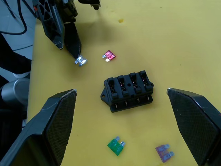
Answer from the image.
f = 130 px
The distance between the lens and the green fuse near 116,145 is 17.3 centimeters.
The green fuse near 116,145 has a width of 1.8 centimeters.
